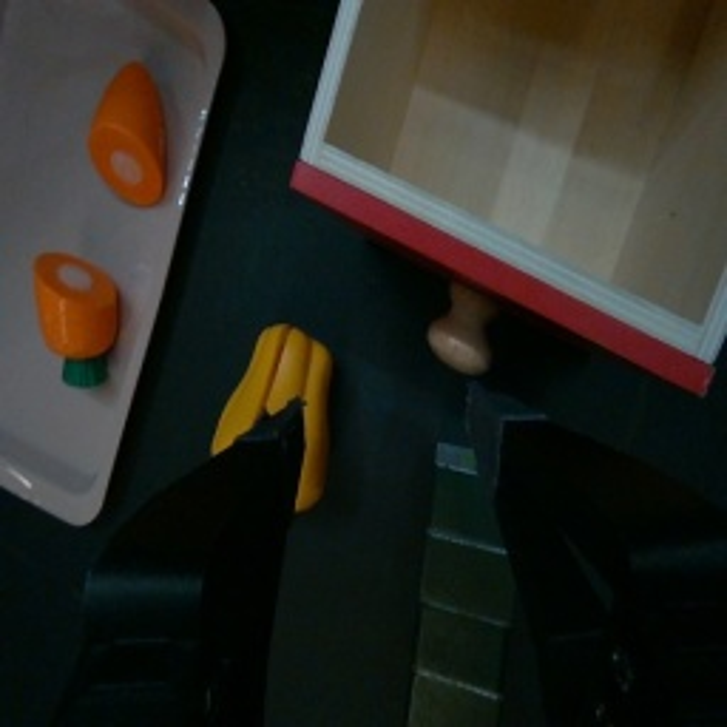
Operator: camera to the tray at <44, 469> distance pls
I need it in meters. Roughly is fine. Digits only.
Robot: 0.27
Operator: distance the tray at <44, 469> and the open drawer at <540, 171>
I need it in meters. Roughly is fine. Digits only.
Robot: 0.31
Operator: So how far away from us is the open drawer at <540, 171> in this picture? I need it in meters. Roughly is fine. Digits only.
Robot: 0.20
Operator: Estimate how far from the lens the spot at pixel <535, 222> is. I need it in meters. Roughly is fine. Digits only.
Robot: 0.20
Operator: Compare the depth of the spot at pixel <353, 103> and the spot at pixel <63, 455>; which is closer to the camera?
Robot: spot at pixel <353, 103>
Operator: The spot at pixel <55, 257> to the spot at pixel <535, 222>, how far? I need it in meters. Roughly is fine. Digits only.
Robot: 0.27
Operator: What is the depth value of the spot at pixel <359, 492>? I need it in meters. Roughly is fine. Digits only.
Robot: 0.23
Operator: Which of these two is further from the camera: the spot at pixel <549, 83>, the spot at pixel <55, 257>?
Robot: spot at pixel <55, 257>
